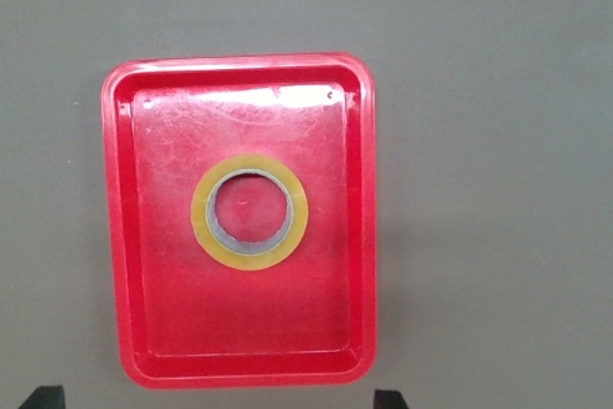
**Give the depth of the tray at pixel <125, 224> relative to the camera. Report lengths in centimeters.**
52.7

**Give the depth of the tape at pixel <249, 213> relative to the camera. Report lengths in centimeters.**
54.9

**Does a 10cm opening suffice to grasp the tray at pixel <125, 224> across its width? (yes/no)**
no

